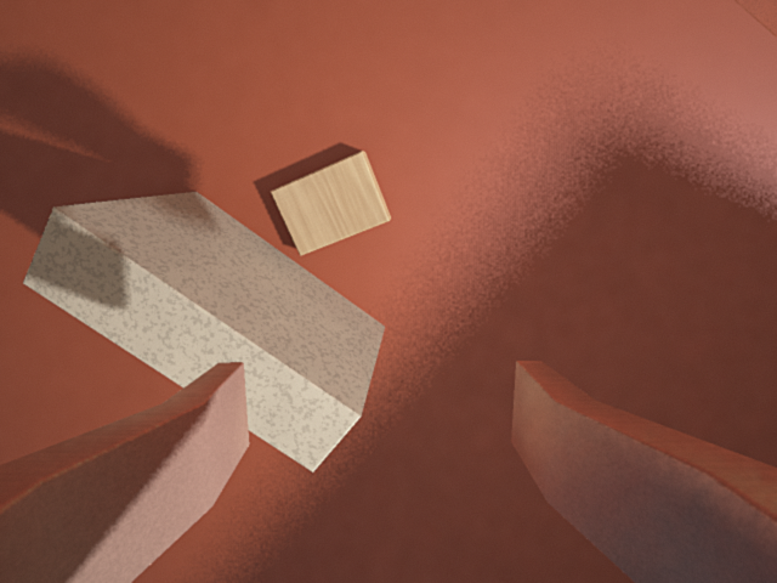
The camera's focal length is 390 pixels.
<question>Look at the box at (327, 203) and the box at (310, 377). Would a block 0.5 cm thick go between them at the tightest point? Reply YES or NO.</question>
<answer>YES</answer>
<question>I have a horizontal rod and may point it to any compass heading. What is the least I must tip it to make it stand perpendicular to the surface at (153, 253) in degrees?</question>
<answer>0</answer>
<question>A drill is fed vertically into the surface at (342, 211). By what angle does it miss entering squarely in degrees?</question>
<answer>0</answer>
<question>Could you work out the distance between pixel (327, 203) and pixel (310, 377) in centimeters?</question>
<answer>10.2</answer>
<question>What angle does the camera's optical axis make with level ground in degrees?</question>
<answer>72</answer>
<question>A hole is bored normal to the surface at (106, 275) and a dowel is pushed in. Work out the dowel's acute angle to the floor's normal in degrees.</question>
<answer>0</answer>
